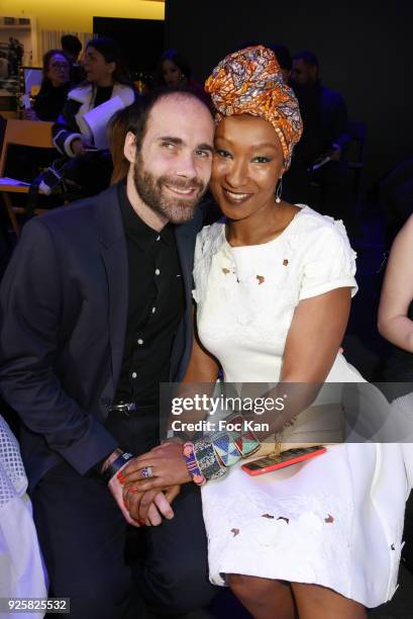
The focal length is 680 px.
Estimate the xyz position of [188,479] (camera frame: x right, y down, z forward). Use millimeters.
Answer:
(-51, 476, 1899)

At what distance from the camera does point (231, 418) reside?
75.8 inches

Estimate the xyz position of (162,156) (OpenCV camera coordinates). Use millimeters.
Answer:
(-132, -456, 2021)

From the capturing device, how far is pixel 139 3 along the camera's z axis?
38.9ft

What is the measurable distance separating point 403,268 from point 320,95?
174 inches

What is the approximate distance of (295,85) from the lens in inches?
226

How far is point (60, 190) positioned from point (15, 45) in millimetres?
7099

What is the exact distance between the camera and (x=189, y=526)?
1979 mm

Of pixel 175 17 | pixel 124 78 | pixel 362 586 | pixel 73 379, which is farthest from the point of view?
pixel 175 17

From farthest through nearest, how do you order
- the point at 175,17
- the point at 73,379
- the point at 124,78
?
the point at 175,17, the point at 124,78, the point at 73,379

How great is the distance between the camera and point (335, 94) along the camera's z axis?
670cm

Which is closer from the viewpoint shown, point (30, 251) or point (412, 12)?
point (30, 251)

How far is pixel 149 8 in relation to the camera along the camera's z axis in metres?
12.0

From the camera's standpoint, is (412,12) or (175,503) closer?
(175,503)

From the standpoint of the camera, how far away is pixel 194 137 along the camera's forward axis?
198cm

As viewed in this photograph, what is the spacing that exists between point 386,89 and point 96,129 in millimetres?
6015

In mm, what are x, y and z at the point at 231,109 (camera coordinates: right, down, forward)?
(73, -575, 1956)

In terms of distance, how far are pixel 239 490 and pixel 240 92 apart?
3.62 ft

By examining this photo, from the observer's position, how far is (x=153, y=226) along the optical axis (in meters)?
2.12

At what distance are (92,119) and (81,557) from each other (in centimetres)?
350

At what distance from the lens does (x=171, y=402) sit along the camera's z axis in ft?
7.29

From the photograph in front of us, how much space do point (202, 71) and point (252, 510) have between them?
757 centimetres

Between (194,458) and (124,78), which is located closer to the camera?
(194,458)
